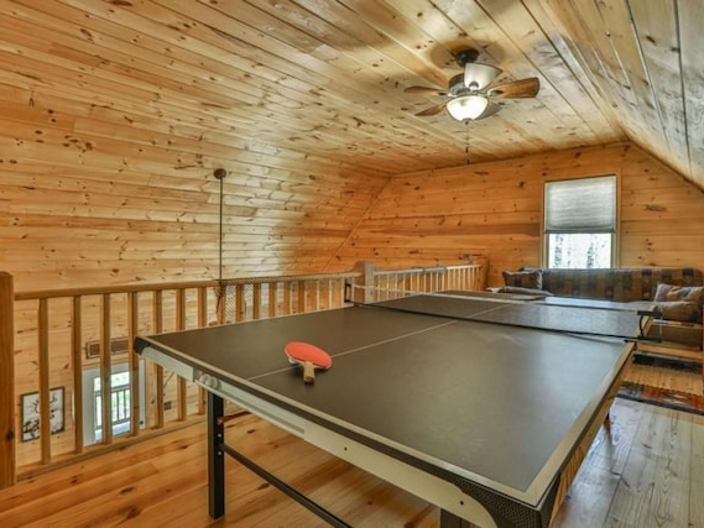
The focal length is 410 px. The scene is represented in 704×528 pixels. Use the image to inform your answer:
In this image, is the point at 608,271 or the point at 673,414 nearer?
the point at 673,414

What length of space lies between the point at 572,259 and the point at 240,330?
4611 mm

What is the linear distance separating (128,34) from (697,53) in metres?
2.55

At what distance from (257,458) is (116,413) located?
453 centimetres

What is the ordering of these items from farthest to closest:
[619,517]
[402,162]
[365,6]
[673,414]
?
[402,162]
[673,414]
[365,6]
[619,517]

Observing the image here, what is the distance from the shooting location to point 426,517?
1.72 m

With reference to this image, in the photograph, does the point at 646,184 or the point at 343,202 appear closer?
the point at 646,184

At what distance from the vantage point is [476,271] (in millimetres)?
5542

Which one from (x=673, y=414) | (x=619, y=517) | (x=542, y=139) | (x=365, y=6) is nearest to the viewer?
(x=619, y=517)

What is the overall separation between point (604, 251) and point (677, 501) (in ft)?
11.6

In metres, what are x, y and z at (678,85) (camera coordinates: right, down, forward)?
(1.18, -0.65, 1.53)

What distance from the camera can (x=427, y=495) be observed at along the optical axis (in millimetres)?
758

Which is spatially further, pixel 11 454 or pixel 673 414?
pixel 673 414

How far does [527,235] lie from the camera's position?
210 inches

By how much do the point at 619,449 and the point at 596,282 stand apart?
9.04ft

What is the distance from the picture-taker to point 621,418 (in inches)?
109

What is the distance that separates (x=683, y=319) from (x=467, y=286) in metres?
2.16

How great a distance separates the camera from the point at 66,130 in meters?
3.08

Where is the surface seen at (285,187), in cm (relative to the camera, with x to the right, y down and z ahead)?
(-85, -97, 509)

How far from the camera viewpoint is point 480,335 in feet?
5.66

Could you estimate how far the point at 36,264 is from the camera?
3826 millimetres

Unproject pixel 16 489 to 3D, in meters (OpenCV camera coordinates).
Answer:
(-1.54, 1.03, 1.80)

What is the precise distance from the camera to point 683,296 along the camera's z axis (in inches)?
157
